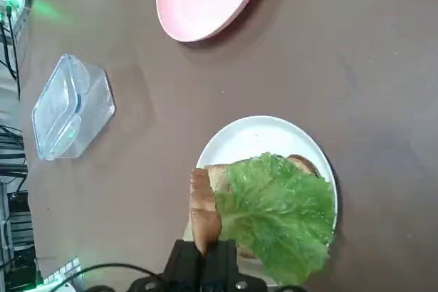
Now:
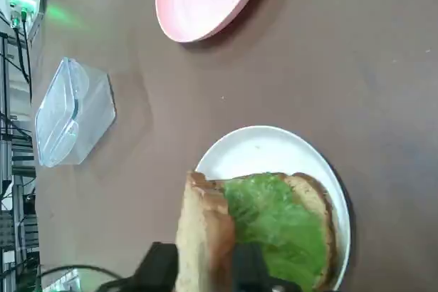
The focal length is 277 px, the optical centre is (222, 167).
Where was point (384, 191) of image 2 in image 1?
[365, 167]
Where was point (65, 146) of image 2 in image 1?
[66, 139]
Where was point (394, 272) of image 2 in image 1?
[373, 233]
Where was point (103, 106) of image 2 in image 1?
[102, 101]
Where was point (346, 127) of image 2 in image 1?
[333, 116]
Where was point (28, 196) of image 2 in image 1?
[13, 194]
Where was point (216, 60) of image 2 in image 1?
[215, 58]
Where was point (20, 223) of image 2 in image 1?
[6, 222]
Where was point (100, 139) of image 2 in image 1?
[99, 133]
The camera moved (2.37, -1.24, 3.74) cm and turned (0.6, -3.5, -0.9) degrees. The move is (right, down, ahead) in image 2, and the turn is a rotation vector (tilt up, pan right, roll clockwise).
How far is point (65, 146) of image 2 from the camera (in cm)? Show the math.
In image 1: (66, 139)
Lens distortion: small
With the camera's turn undone = (66, 139) rotated by (-0.6, 3.5, 0.9) degrees = (88, 141)
Parallax in x = 88 - 65 = 23 px
Pixels from centre = 88 - 222 = -134 px
Depth = (focal length * move right - pixels from centre * move ahead) / parallax = (277 * 2.37 - (-134) * 3.74) / 23 = (656.49 - (-501.16)) / 23 = 1157.65 / 23 = 50.3 cm
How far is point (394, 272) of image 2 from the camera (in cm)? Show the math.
In image 1: (373, 233)
Lens distortion: small
With the camera's turn undone = (373, 233) rotated by (-0.6, 3.5, 0.9) degrees = (395, 241)
Parallax in y = 241 - 272 = -31 px
Pixels from centre = 241 - 167 = 74 px
Depth = (focal length * move down - pixels from centre * move ahead) / parallax = (277 * (-1.24) - 74 * 3.74) / (-31) = (-343.48 - 276.76) / (-31) = -620.24 / (-31) = 20.0 cm
